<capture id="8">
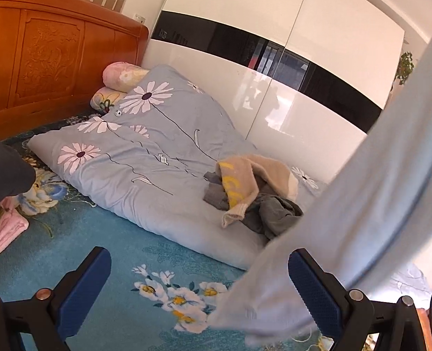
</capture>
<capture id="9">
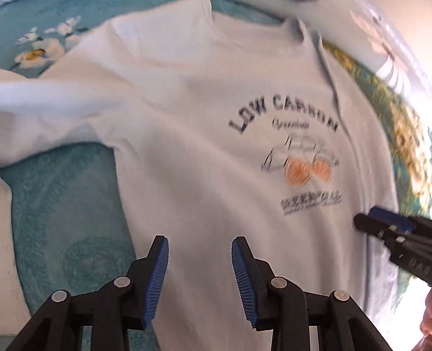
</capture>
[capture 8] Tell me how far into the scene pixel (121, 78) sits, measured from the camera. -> Approx. 37.2 inches.
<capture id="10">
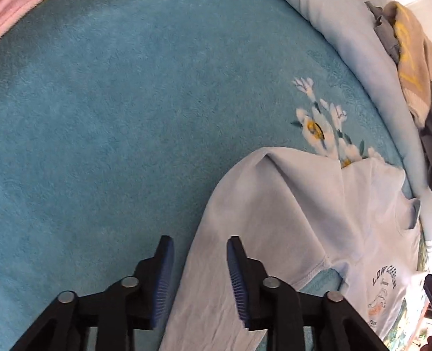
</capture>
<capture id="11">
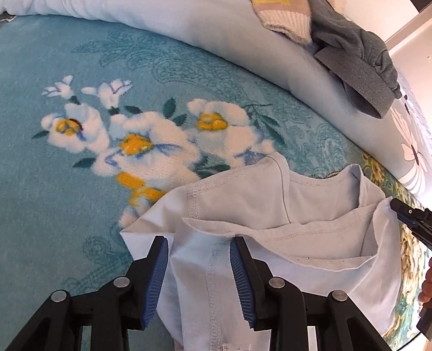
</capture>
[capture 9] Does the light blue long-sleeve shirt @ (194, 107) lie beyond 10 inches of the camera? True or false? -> False.
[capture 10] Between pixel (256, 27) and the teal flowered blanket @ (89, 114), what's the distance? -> Approx. 7.2 inches.
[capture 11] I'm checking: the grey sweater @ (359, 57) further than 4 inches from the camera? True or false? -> True.
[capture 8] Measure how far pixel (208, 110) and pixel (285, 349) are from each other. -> Approx. 41.7 inches.
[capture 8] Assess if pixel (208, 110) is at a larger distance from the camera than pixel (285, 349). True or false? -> True.
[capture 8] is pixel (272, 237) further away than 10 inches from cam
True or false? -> True.
